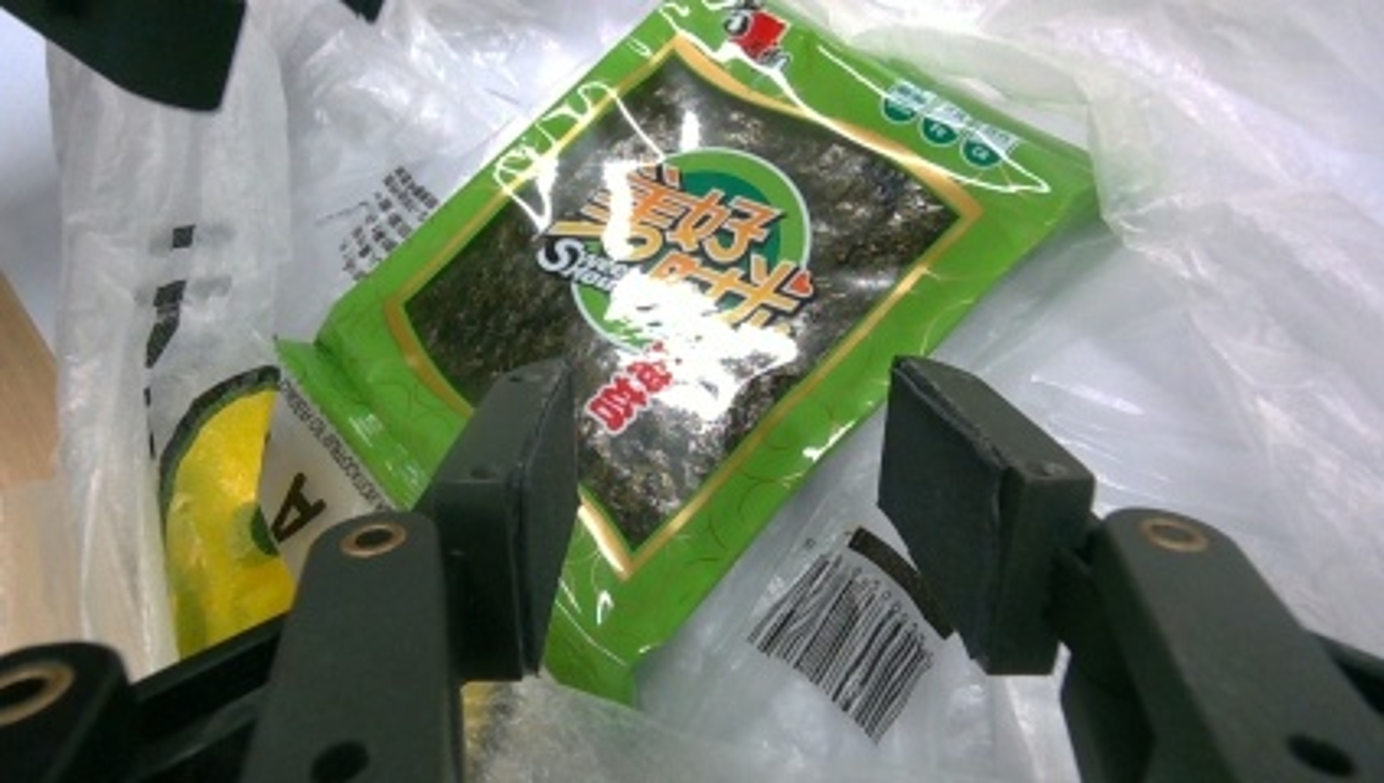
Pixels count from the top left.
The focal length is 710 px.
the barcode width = 0.026 m
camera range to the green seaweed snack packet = 0.147 m
